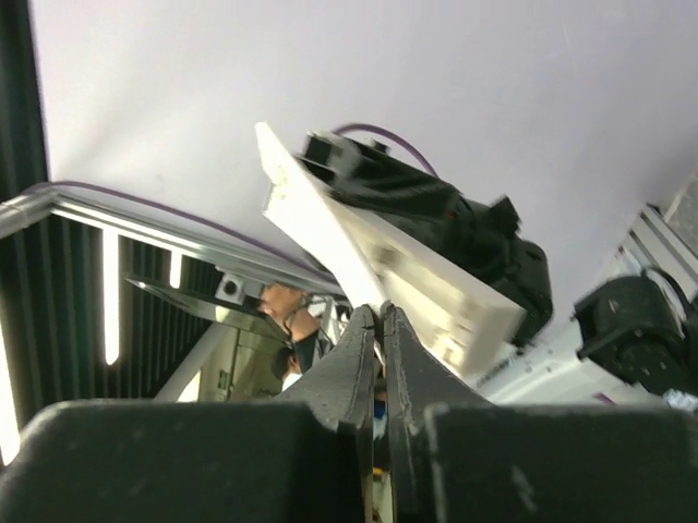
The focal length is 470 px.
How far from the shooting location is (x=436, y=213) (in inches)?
10.52

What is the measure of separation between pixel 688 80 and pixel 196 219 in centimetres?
74.5

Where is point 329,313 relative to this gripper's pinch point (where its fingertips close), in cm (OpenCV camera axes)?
(-4.1, 6.9, 64.5)

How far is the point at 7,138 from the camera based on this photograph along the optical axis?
7.322 feet

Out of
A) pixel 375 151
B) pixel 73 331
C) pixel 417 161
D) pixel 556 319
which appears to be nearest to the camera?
pixel 375 151

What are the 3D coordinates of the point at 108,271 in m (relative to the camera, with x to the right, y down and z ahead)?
(-1.551, 0.066, 3.171)

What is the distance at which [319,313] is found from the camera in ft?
2.768

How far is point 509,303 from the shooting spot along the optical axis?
170mm

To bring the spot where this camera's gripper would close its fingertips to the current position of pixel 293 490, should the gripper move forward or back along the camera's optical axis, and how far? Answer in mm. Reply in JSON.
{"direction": "back", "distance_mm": 116}

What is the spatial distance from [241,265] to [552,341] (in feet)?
1.740

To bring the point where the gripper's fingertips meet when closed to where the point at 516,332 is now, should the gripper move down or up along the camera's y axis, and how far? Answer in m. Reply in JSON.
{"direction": "down", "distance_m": 0.042}

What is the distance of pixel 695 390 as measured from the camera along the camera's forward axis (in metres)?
0.377

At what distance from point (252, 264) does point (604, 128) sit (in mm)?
571

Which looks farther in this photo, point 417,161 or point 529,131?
point 417,161

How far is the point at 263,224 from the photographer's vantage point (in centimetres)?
79.4

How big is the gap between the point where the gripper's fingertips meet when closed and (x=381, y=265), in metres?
0.048

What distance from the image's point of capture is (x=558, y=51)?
1.889 feet

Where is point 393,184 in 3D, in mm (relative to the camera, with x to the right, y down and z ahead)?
(26, -44, 268)

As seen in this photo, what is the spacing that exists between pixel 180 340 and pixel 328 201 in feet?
15.357

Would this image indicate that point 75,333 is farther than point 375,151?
Yes

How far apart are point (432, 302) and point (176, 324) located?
4526 mm

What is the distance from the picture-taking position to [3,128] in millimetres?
2201

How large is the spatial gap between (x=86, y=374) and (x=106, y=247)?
913 millimetres

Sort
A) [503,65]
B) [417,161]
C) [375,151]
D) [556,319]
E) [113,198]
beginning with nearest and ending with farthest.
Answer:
[375,151], [503,65], [417,161], [556,319], [113,198]

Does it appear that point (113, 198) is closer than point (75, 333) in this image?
Yes

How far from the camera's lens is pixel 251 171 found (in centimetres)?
74.9

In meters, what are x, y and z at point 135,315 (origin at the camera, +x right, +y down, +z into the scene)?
(-1.618, 0.411, 3.718)
